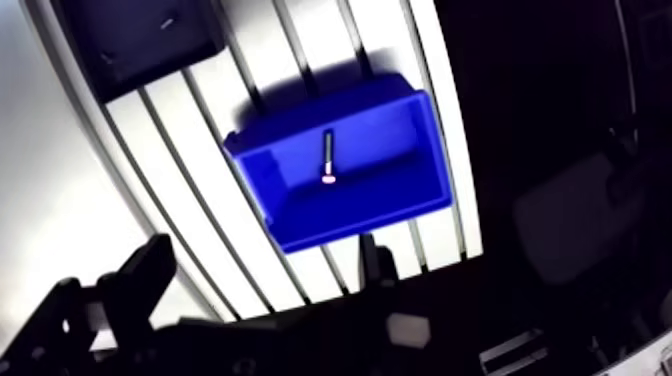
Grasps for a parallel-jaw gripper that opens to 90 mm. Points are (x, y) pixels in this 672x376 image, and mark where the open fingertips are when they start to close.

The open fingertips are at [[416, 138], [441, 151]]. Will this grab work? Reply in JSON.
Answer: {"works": false, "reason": "finger_hits_object"}

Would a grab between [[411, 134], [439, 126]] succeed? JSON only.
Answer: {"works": true}

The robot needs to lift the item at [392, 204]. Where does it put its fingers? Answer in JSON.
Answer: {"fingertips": [[334, 78], [341, 134]]}

